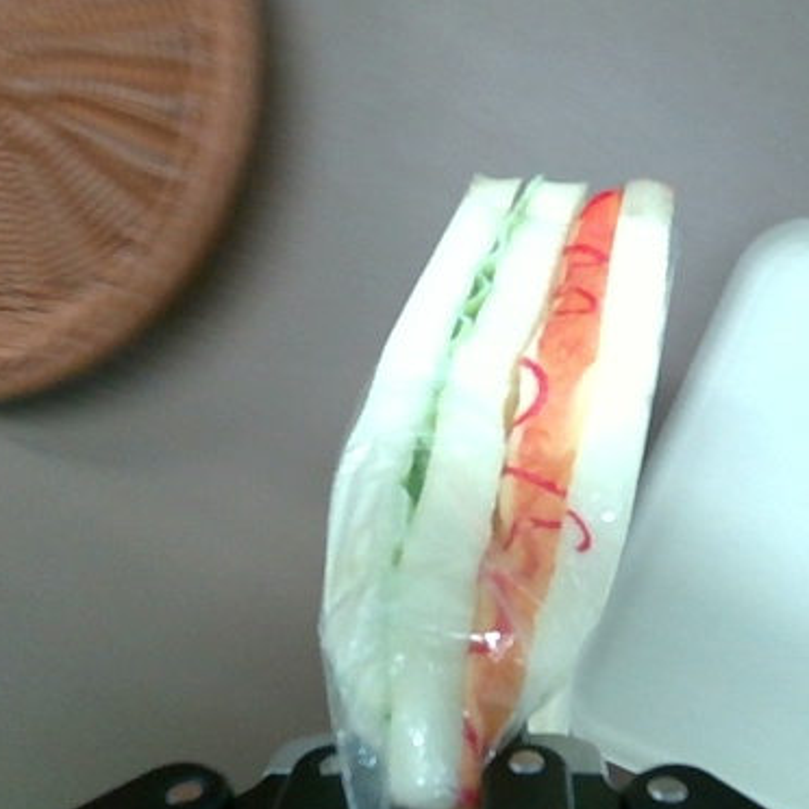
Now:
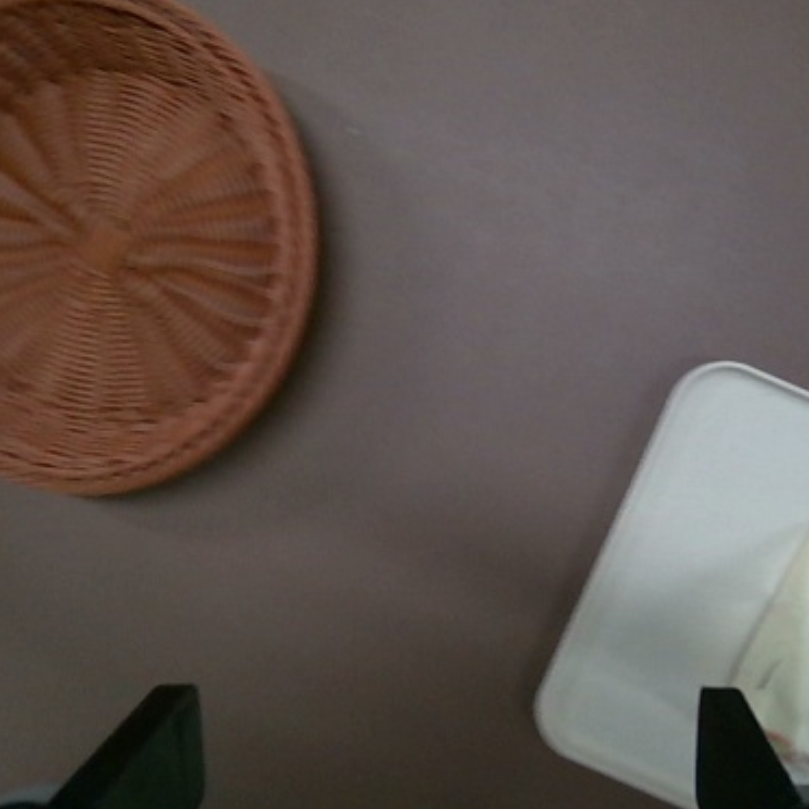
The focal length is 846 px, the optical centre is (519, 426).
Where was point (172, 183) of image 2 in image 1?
out of view
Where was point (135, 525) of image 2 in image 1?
[30, 447]
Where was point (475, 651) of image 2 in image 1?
hidden
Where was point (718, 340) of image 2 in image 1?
[805, 198]
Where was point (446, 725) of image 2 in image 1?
hidden
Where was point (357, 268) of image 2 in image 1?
[314, 100]
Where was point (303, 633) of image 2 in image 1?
[249, 589]
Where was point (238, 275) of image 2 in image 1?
[150, 105]
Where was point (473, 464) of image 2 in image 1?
hidden
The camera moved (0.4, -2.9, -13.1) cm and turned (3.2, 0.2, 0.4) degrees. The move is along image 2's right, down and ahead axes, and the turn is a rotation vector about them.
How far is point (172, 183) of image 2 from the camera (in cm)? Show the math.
Same point in image 1: out of view, so can't triangulate
Depth by eye: about 51.2 cm
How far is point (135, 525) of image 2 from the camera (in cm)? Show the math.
Same point in image 1: (30, 447)
Lens distortion: small
Without the rotation = (30, 447) rotated by (-3.2, -0.2, -0.4) degrees = (25, 498)
Parallax in x = 25 - 135 = -110 px
Pixels from centre = 25 - 519 = -494 px
Depth = (focal length * move right - pixels from centre * move ahead) / parallax = (846 * 0.4 - (-494) * (-13.1)) / (-110) = (338.4 - 6471.4) / (-110) = -6133 / (-110) = 55.8 cm
